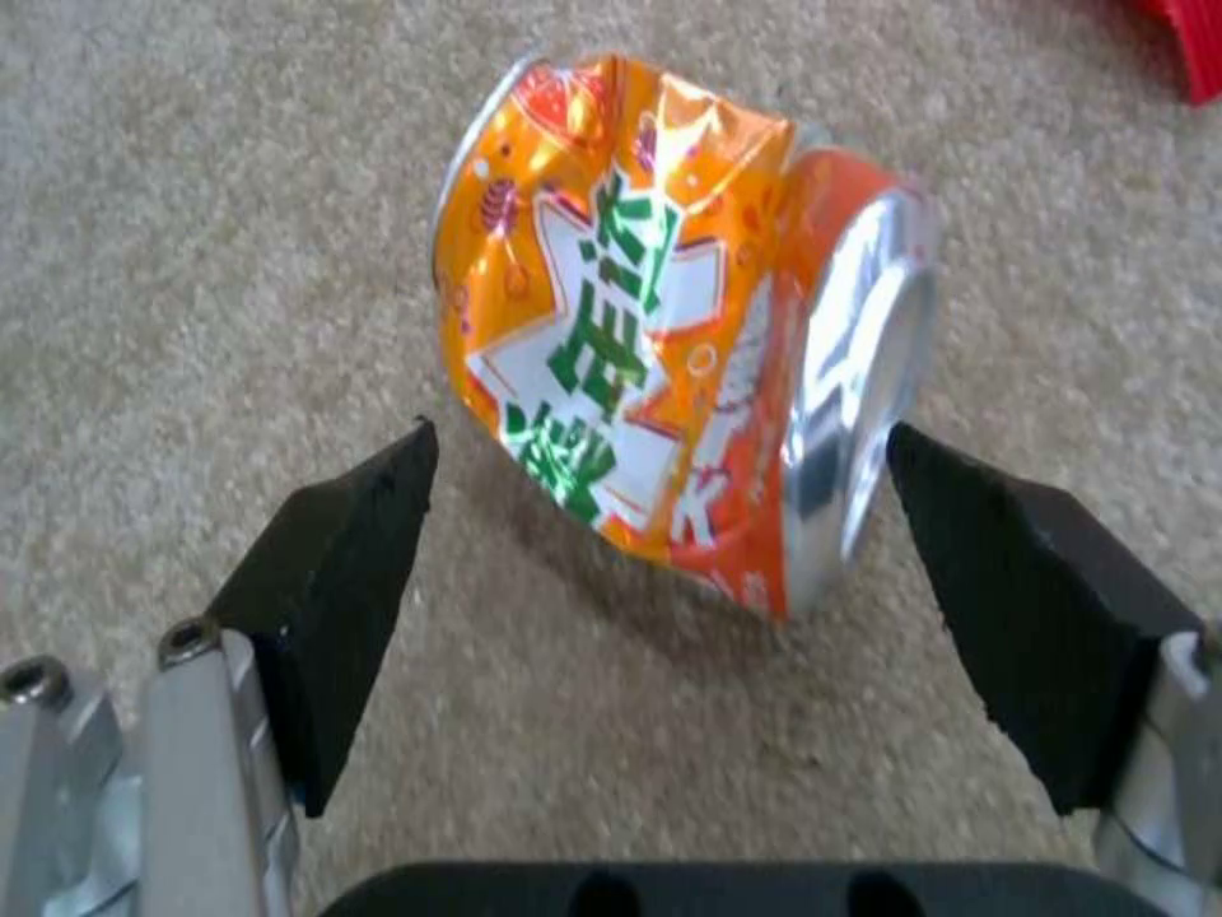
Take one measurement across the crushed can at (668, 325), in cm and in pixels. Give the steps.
Real size ≈ 10.8 cm
Edges: (434, 231), (900, 418)
Size in the image = √((900 - 434)² + (418 - 231)²) = 502 px
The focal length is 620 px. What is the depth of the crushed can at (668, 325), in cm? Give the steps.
Distance = focal length × real size / size in the image = 620 × 10.8 / 502 = 13.3 cm
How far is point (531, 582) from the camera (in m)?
0.154
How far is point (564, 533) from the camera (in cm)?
15.7
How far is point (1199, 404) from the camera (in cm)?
14.1
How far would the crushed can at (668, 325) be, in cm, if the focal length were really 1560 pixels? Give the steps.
Distance = focal length × real size / size in the image = 1560 × 10.8 / 502 = 33.6 cm
